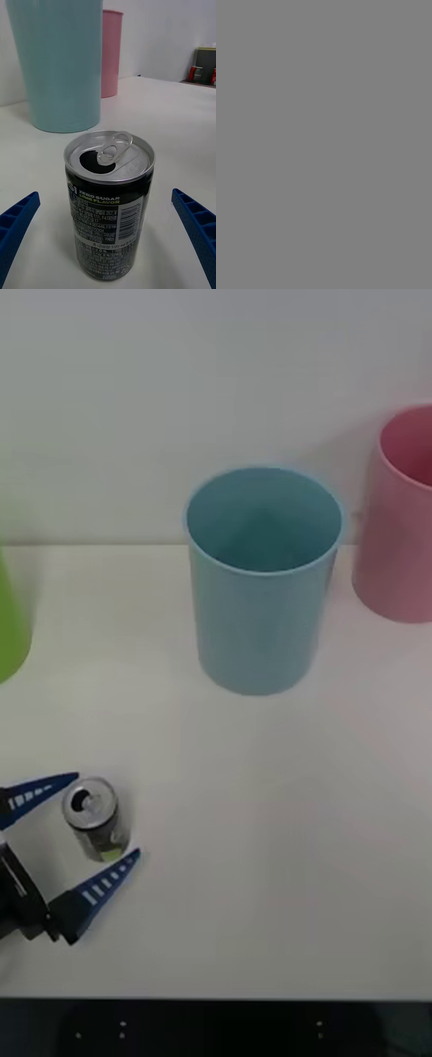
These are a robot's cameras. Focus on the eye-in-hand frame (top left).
the can @ (109, 205) distance from viewpoint: 91 mm
object width the can @ (109, 205): 47 mm
